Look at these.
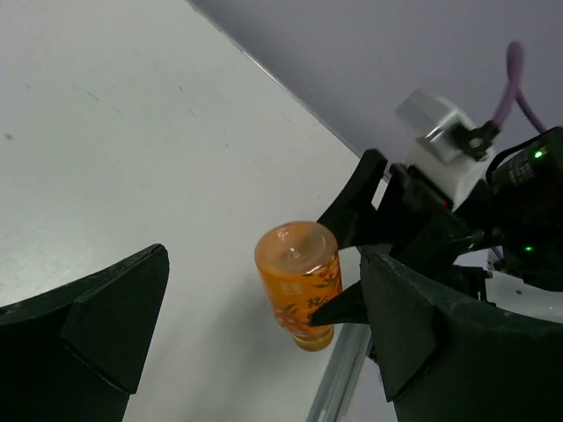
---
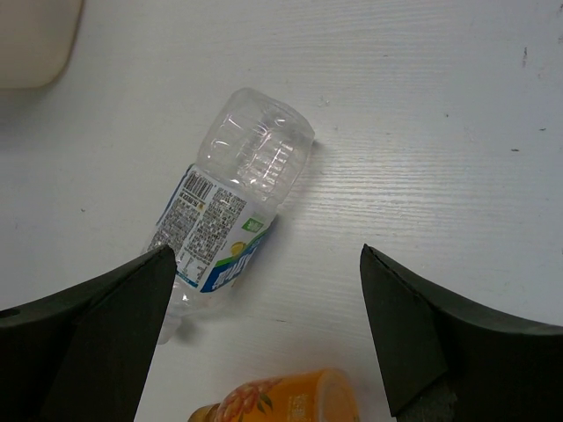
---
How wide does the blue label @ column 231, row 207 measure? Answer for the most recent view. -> 6.9 centimetres
